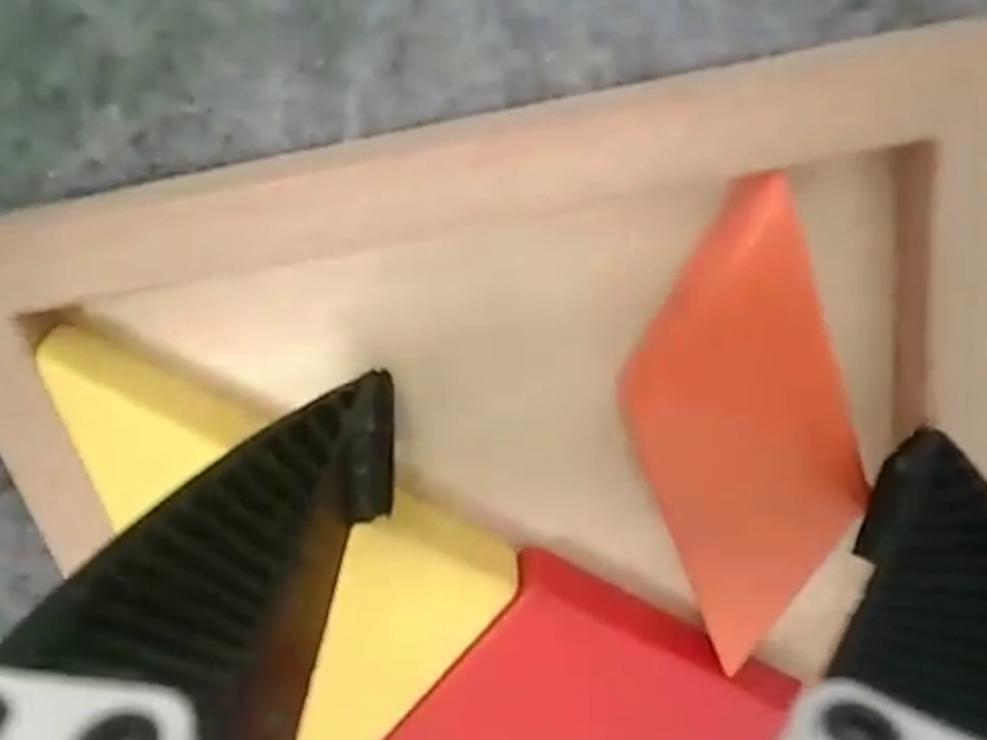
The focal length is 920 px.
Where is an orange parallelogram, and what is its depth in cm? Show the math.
Position in the image: (749, 394)
Edge pixels: (637, 453), (846, 397)
Apparent span = sqrt((846 - 637)**2 + (453 - 397)**2) = 216 px
True span ~ 3.0 cm
Depth = focal length * true span / apparent span = 920 * 3.0 / 216 = 12.8 cm
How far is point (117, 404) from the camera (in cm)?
12.9
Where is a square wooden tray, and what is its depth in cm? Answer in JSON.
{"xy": [447, 182], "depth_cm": 11.8}
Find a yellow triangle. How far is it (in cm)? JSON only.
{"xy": [133, 437], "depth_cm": 13.1}
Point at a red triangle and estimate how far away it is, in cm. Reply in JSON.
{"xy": [592, 663], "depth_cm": 15.3}
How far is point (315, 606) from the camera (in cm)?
10.3
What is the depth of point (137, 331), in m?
0.134
